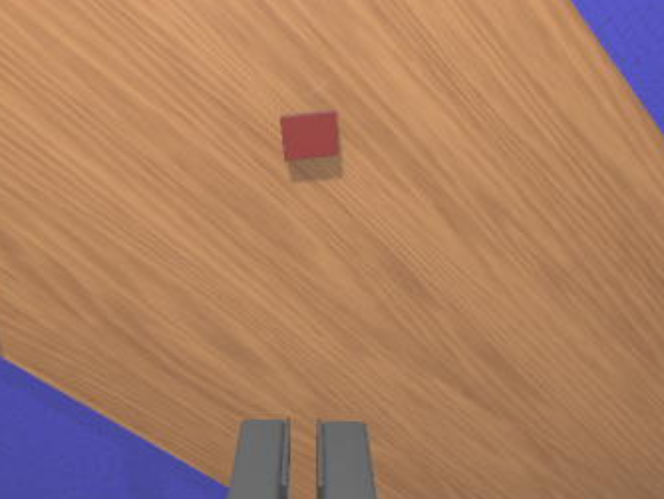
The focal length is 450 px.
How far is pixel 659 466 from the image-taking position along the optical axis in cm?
51.9

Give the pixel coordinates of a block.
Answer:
(309, 134)

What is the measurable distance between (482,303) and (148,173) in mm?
316

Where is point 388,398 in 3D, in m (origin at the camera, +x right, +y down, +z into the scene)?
(0.059, 0.165, 0.466)

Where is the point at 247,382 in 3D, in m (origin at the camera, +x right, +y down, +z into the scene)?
(-0.090, 0.145, 0.450)

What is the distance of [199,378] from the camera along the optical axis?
44.5cm

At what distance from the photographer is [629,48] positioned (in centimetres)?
95.7

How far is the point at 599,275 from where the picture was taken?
429 mm

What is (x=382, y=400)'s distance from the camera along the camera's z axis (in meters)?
0.466

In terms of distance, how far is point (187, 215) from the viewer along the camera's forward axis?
38.8 cm

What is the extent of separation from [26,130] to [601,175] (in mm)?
457

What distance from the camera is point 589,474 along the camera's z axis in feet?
1.702

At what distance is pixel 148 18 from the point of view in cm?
34.0
